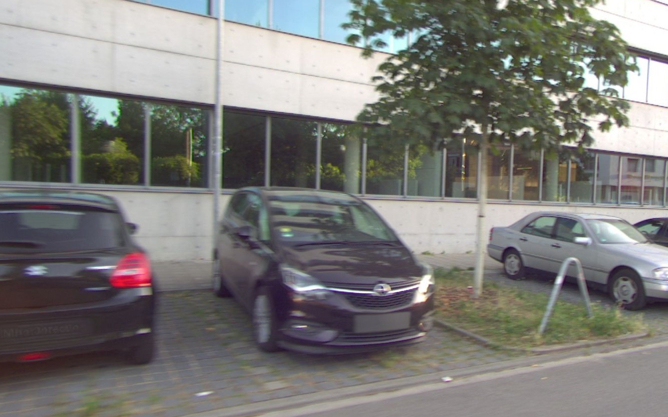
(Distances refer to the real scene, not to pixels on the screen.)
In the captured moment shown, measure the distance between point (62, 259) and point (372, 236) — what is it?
335 centimetres

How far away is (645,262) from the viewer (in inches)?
276

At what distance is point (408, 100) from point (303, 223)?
2.75 m

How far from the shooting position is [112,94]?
10.4m

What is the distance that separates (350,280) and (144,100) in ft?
25.4

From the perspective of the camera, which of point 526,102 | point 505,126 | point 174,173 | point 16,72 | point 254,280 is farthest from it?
point 174,173

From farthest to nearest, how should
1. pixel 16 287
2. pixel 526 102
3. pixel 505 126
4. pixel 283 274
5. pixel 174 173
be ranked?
pixel 174 173 > pixel 526 102 > pixel 505 126 > pixel 283 274 > pixel 16 287

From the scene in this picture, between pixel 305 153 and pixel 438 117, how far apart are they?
1204 cm

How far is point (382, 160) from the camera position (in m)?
7.57

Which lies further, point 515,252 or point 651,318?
point 515,252

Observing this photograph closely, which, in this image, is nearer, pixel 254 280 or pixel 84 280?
pixel 84 280

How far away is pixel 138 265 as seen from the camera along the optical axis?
175 inches

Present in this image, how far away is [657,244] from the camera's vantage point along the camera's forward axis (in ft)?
25.4

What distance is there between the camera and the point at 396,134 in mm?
7440

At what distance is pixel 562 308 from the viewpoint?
255 inches

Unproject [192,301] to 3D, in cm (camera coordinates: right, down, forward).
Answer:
(-196, 126, 720)

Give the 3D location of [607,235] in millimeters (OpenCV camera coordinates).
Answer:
(4757, 442, 8084)

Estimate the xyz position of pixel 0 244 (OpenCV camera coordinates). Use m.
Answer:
(-2.47, 0.26, 4.04)

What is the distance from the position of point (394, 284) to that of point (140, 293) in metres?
2.20

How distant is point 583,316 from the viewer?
606 centimetres

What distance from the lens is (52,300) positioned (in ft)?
13.3

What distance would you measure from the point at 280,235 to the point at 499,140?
433 cm

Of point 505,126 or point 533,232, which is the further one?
point 533,232
